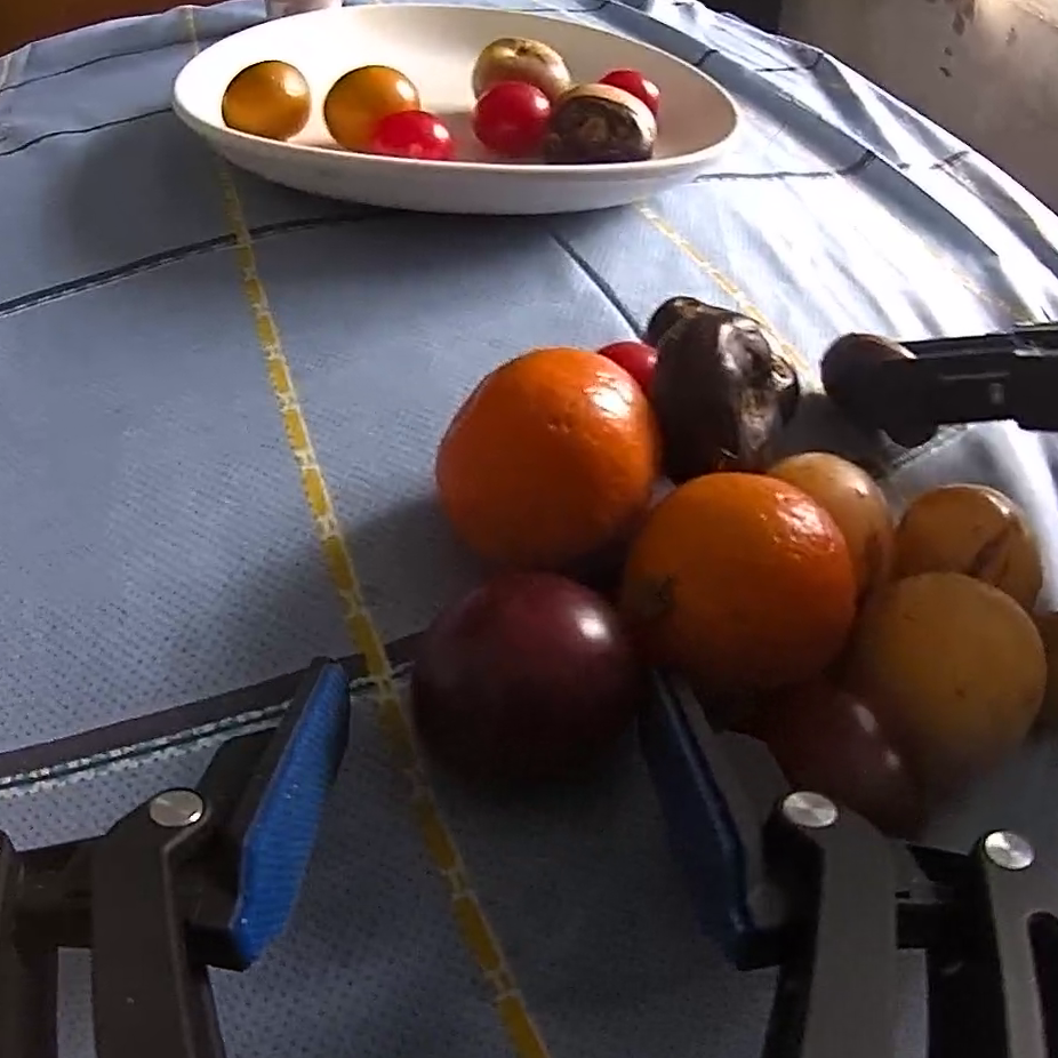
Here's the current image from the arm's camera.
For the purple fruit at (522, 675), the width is 3.7 centimetres.
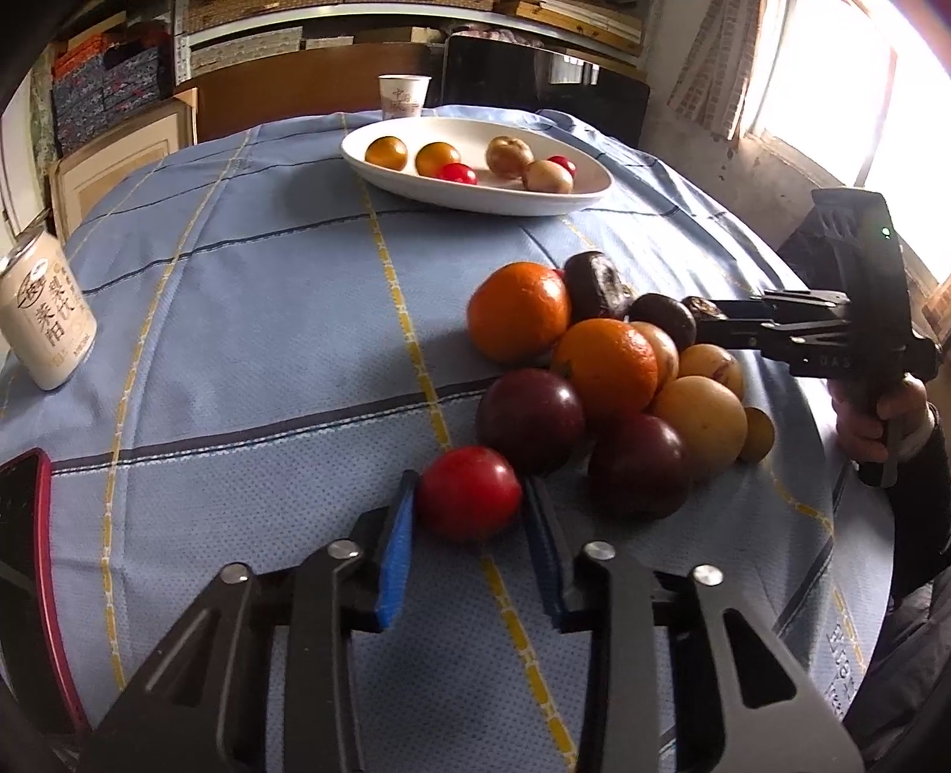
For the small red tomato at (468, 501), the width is 3.2 centimetres.
